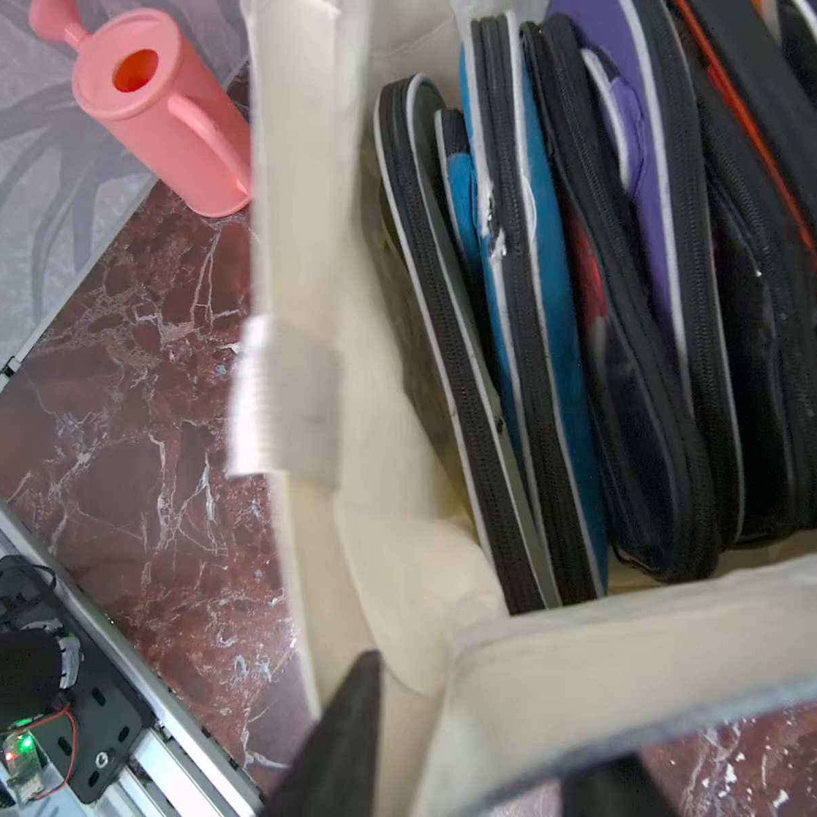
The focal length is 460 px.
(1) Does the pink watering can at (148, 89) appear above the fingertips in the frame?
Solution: Yes.
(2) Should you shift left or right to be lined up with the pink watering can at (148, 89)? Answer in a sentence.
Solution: Relative to the gripper, the pink watering can at (148, 89) is on the left.
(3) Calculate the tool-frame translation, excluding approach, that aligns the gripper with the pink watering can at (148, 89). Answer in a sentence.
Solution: Aligning the claw with the pink watering can at (148, 89) in the gripper's frame takes 23.8 cm to the left and 13.5 cm up.
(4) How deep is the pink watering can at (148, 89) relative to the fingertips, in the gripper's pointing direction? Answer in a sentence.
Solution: The approach depth from the fingertips to the pink watering can at (148, 89) is about 34.0 cm.
